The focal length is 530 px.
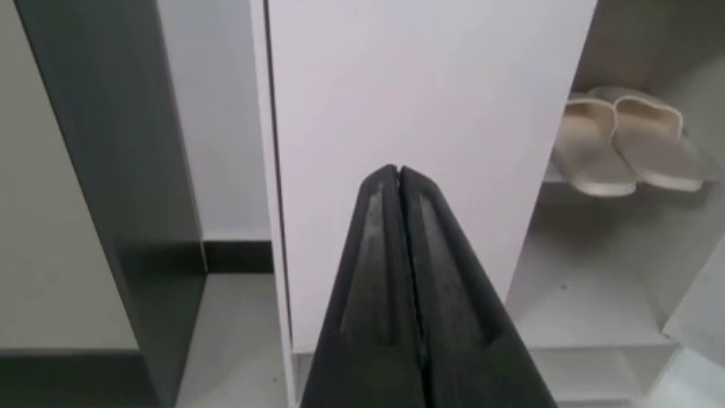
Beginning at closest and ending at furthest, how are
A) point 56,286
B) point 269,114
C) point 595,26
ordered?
point 269,114, point 56,286, point 595,26

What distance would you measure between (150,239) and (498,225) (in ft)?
1.310

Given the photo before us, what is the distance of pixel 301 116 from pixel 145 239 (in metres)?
0.291

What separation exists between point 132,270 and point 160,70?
9.78 inches

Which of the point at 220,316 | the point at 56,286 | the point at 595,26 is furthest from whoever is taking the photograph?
the point at 220,316

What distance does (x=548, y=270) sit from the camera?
0.753 m

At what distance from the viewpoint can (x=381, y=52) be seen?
1.342 ft

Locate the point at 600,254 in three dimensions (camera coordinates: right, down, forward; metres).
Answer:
(0.337, 0.072, 0.775)

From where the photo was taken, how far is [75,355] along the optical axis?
2.069 ft

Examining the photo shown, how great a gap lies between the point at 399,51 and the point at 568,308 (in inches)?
18.24

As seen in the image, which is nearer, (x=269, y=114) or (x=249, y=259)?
(x=269, y=114)

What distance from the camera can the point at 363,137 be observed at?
0.456m

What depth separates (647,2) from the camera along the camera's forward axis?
67.6 centimetres

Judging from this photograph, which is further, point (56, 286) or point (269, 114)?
point (56, 286)

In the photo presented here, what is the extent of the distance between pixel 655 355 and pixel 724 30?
40.3cm

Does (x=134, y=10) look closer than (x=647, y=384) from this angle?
Yes

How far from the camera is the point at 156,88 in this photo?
645 millimetres

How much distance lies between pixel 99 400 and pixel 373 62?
0.604 m

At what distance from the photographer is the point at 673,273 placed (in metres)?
0.664

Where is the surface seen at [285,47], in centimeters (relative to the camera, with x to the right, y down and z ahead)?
(-5.9, -11.6, 40.0)

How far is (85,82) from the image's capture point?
0.460 metres

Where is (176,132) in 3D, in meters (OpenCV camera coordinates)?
(-0.253, -0.096, 0.723)

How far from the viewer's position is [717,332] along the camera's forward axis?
62.6 cm
